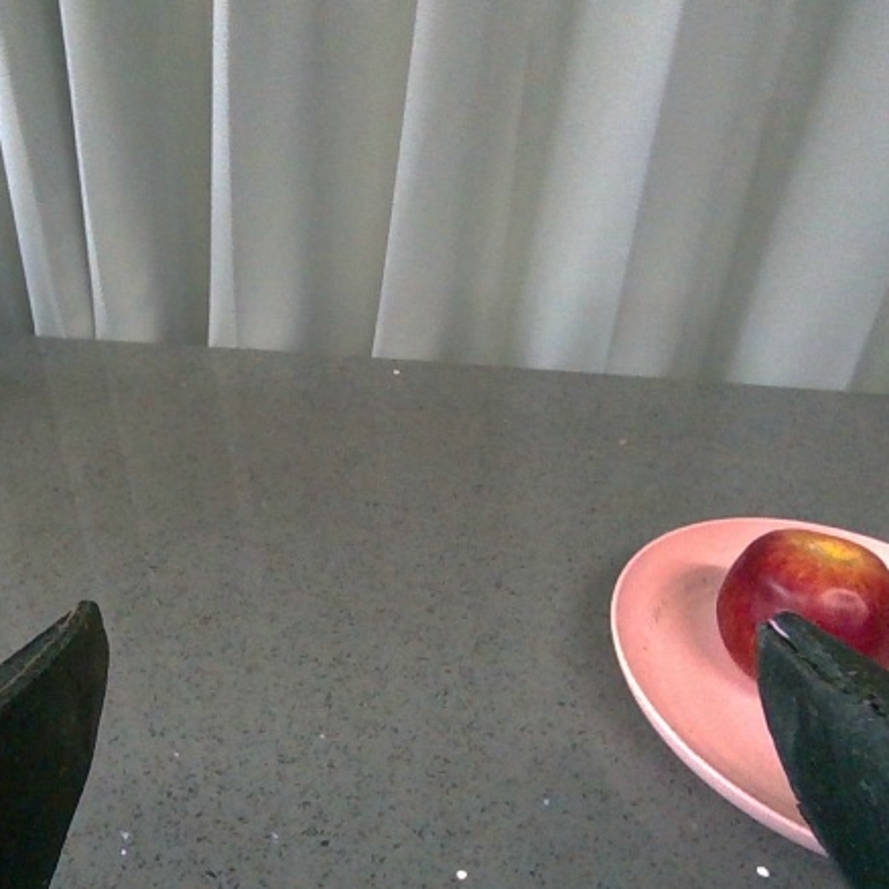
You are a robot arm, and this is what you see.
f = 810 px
Q1. Rotate the picture 90 degrees clockwise: which edge, bottom or top, is the plate at [697, 697] now closer to?
A1. bottom

Q2. For someone standing behind the camera and looking the same way, is the apple to their right or left?
A2. right

Q3. In the camera image, if the gripper moves a little to the left, is it moving toward or away from the apple?
A3. away from

